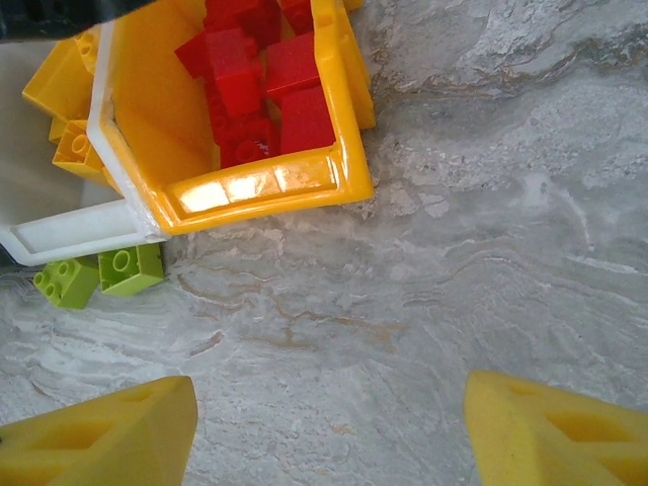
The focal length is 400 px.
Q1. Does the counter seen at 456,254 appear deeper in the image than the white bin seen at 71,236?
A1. no

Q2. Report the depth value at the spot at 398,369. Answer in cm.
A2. Roughly 18.6 centimeters from the viewpoint.

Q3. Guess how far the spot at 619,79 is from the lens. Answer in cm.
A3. Somewhere near 18.6 centimeters.

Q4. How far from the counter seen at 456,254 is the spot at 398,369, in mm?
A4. Around 61 millimeters, point to point.

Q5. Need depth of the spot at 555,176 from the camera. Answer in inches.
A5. I'd say 7.3 inches.

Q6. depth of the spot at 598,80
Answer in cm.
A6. It's roughly 18.9 centimeters from the lens.

